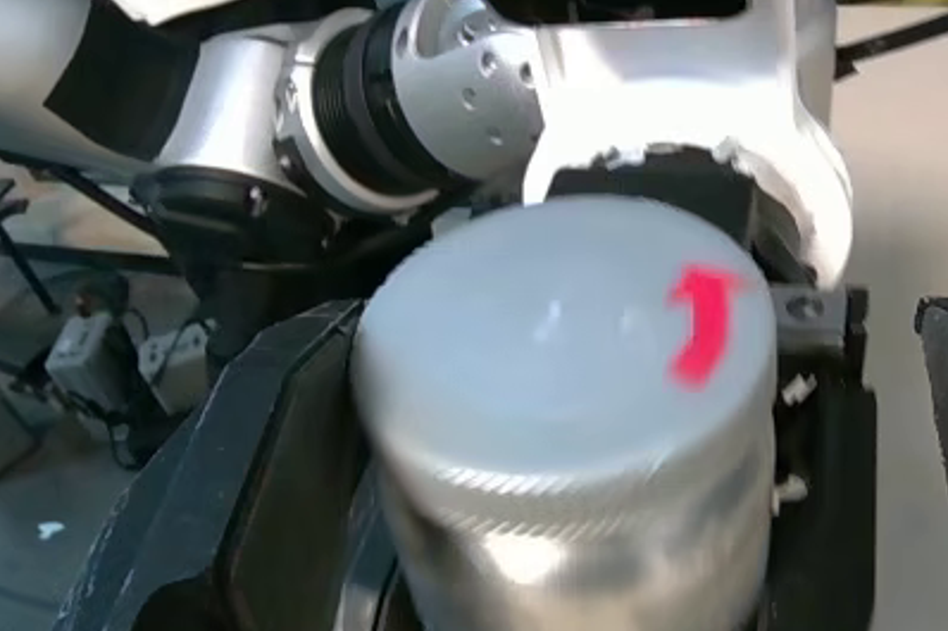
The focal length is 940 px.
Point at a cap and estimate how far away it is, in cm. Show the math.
Location: (537, 351)
Edges: (356, 363), (775, 363)
Size in the image = 775 - 356 = 419 px
Physical size ≈ 5.1 cm
Distance = focal length * physical size / size in the image = 940 * 5.1 / 419 = 11.4 cm
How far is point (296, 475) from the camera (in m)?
0.095
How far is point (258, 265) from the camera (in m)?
0.351
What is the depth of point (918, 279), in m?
0.419
